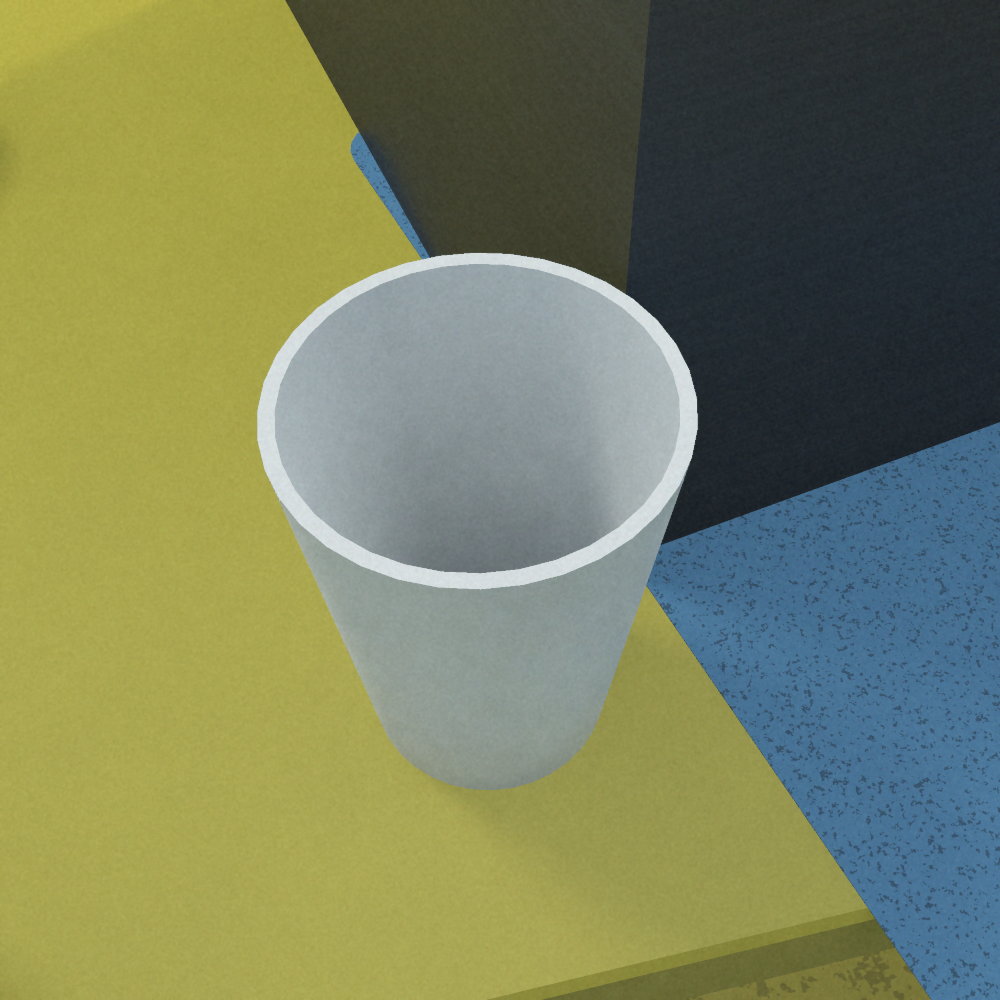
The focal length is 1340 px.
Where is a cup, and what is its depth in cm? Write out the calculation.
Pixel: (480, 476)
Endpoints: (405, 264), (604, 698)
Span in pixels = √((604 − 405)² + (698 − 264)²) = 477 px
Actual span ≈ 9.9 cm
Depth = focal length × actual span ÷ span in pixels = 1340 × 9.9 ÷ 477 = 27.8 cm
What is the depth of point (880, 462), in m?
0.347
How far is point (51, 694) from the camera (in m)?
0.312
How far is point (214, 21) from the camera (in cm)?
47.2
